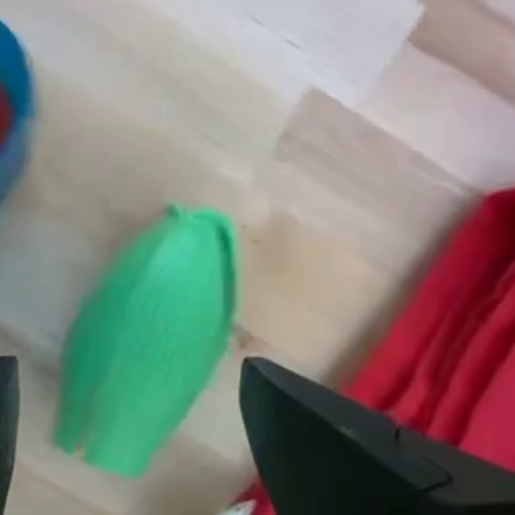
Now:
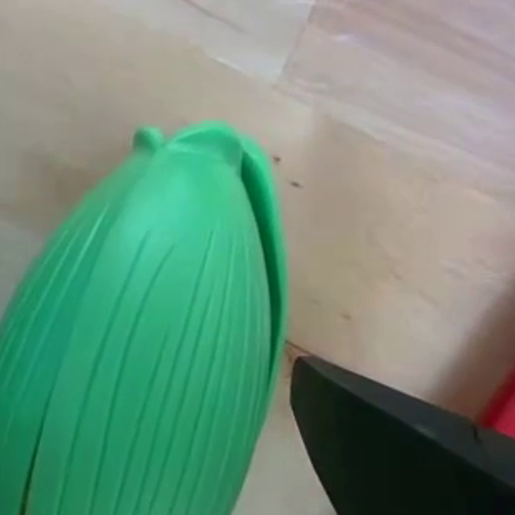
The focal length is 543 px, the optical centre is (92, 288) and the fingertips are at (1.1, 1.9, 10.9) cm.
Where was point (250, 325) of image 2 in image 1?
[211, 314]
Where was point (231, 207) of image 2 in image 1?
[211, 255]
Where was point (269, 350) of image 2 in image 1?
[222, 327]
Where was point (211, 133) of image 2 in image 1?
[208, 215]
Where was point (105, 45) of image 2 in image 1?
[156, 151]
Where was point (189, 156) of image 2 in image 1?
[196, 225]
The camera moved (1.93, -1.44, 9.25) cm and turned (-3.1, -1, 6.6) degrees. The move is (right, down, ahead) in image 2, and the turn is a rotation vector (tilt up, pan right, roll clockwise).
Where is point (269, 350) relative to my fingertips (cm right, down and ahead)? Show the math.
Match in image 1: (222, 327)
Lens distortion: small
Without the rotation = (222, 327) rotated by (3.1, 1, -6.6) degrees = (234, 282)
Shift in y = 282 - 350 = -68 px
Pixels from centre = 282 - 288 = -6 px
Depth = (focal length * move down - pixels from centre * move ahead) / shift = (543 * (-1.44) - (-6) * 9.25) / (-68) = (-781.92 - (-55.5)) / (-68) = -726.42 / (-68) = 10.7 cm
Right of the camera = (x - centre x) * depth / focal length = (269 - 92) * 10.7 / 543 = 3.5 cm
Down from the camera = (y - centre y) * depth / focal length = (350 - 288) * 10.7 / 543 = 1.2 cm
Offset = (right, down, depth) - fingertips = (3.5, 1.2, 10.7) - (1.1, 1.9, 10.9) = (2.4, -0.7, -0.2) cm
Would closing now pinch that exact spot? maybe
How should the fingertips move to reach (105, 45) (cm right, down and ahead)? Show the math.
Match in image 1: (156, 151)
Lens distortion: small
Without the rotation = (156, 151) rotated by (3.1, 1, -6.6) degrees = (149, 112)
Shift in y = 112 - 45 = 67 px
Pixels from centre = 112 - 288 = -176 px
Depth = (focal length * move down - pixels from centre * move ahead) / shift = (543 * (-1.44) - (-176) * 9.25) / 67 = (-781.92 - (-1628)) / 67 = 846.08 / 67 = 12.6 cm
Right of the camera = (x - centre x) * depth / focal length = (105 - 92) * 12.6 / 543 = 0.3 cm
Down from the camera = (y - centre y) * depth / focal length = (45 - 288) * 12.6 / 543 = -5.6 cm
Offset = (right, down, depth) - fingertips = (0.3, -5.6, 12.6) - (1.1, 1.9, 10.9) = (-0.8, -7.5, 1.7) cm
Would closing now pinch that exact spot? no
